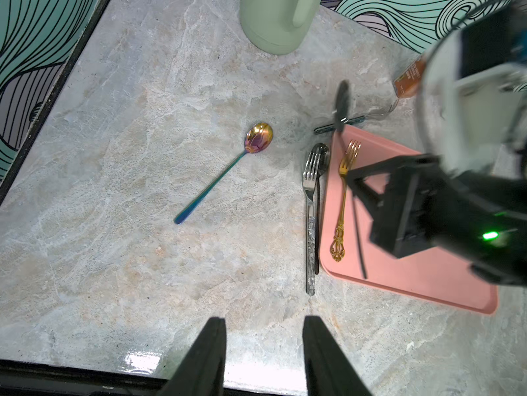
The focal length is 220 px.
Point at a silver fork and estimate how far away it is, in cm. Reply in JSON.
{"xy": [309, 180], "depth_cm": 38.5}
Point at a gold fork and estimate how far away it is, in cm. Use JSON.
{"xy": [337, 250], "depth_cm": 36.7}
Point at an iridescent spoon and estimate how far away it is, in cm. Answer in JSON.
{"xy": [258, 139], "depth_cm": 36.6}
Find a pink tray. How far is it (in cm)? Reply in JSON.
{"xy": [431, 275], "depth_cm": 40.1}
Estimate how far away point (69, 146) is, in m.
0.312
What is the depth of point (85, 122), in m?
0.324
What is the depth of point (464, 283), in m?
0.414
